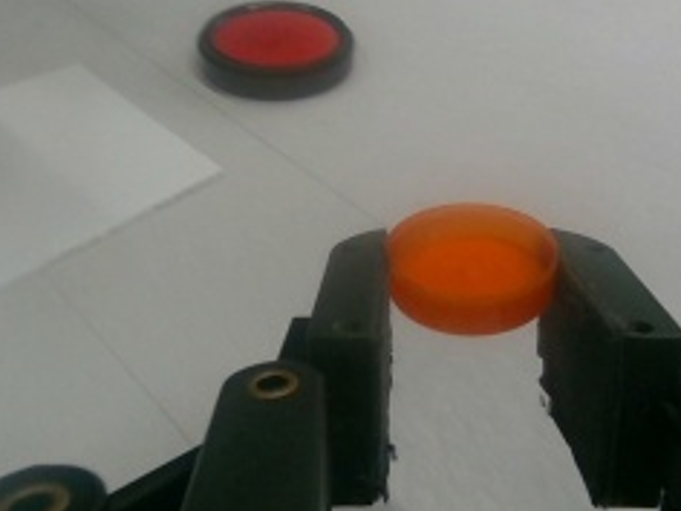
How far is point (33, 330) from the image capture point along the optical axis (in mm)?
187

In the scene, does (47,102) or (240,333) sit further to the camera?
(47,102)

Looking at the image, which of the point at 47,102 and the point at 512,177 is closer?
the point at 512,177

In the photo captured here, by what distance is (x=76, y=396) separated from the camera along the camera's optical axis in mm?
172

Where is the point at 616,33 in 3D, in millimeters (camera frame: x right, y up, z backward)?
(147, 119, -318)

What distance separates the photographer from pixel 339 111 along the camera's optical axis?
10.39 inches

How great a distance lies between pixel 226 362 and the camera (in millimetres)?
178

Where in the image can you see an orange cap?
(471, 264)

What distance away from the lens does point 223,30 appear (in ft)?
0.945

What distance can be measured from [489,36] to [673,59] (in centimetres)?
9.5

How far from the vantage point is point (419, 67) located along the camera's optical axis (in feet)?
0.951

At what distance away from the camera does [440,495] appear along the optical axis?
150mm

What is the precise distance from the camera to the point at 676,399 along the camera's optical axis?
6.6 centimetres

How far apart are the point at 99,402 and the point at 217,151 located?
10.8 centimetres

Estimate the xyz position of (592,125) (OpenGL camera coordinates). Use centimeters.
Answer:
(10.9, 5.6, -25.9)

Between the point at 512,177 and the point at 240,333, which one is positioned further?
the point at 512,177

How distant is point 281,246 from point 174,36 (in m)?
0.152

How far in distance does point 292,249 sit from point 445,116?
99 mm
